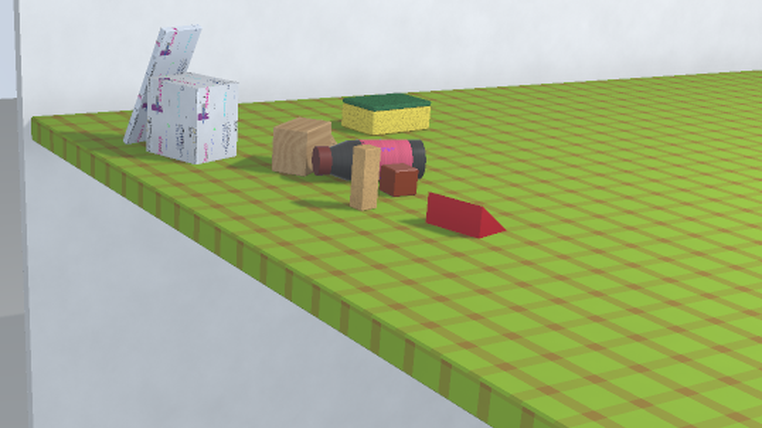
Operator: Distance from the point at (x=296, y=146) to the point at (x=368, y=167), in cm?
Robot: 14.0 centimetres
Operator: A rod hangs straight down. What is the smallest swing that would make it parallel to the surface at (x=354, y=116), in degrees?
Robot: 0°
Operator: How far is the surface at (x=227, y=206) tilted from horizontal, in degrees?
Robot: 0°
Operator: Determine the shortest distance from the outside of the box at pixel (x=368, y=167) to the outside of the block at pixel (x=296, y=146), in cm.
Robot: 11.1 centimetres
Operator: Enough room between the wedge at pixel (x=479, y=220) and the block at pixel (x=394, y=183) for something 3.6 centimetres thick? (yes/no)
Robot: yes
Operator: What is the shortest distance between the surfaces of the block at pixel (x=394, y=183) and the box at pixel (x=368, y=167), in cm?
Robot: 4.3 centimetres
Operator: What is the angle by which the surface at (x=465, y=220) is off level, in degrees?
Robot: 90°
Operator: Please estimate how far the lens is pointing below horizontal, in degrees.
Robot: 16°
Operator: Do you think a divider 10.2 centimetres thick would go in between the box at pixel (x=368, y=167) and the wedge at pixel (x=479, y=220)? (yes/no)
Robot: no
